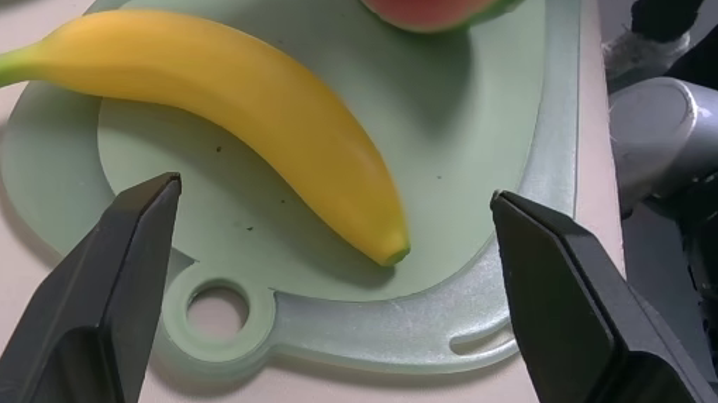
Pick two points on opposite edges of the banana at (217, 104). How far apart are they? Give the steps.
True size ≈ 13.1 cm
Edges: (55, 31), (393, 185)
Size in pixels = √((393 − 55)² + (185 − 31)²) = 371 px
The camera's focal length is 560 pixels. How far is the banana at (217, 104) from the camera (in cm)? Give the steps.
Distance = focal length × true size ÷ size in pixels = 560 × 13.1 ÷ 371 = 19.8 cm
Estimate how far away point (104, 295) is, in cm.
8.3
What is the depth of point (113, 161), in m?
0.201
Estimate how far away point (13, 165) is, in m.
0.198
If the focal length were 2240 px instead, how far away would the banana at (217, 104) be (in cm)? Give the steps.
Distance = focal length × true size ÷ size in pixels = 2240 × 13.1 ÷ 371 = 79.1 cm
